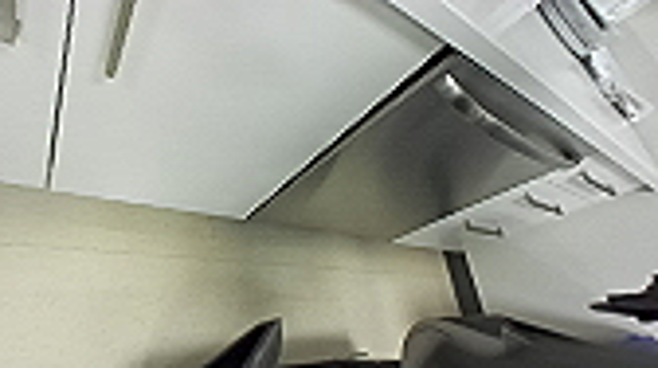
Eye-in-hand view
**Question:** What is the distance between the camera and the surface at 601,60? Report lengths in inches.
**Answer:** around 46.5in

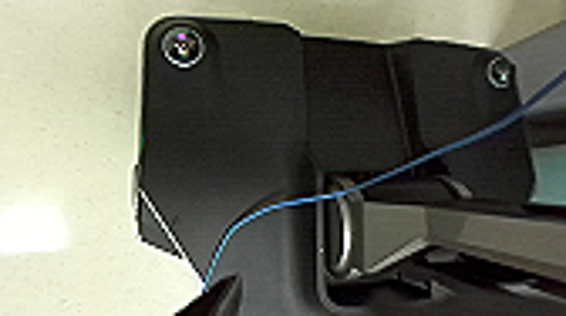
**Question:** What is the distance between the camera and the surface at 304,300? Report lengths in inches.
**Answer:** around 15.2in

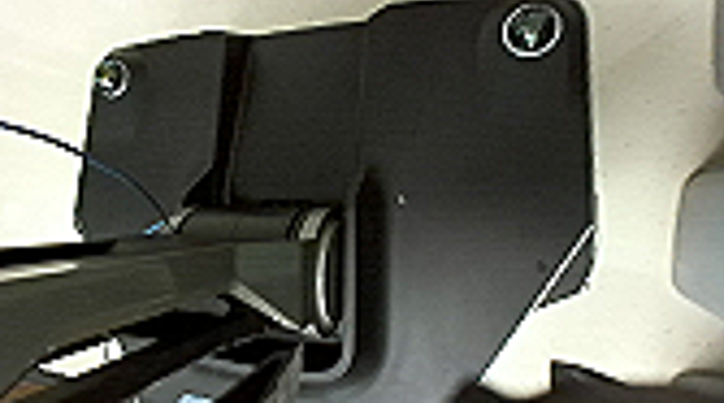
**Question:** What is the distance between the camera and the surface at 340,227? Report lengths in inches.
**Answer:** around 14.8in

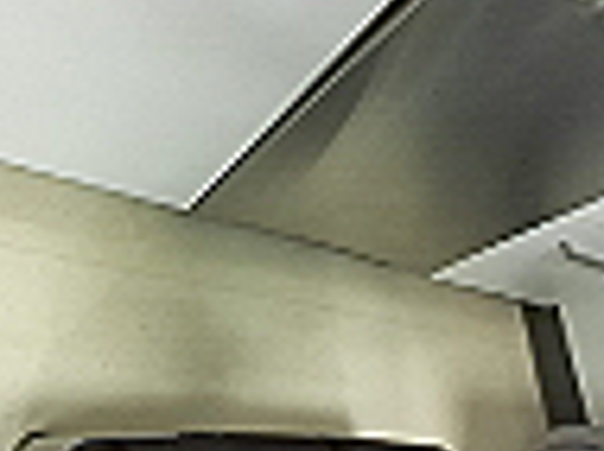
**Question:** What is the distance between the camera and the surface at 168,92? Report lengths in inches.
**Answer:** around 31.6in

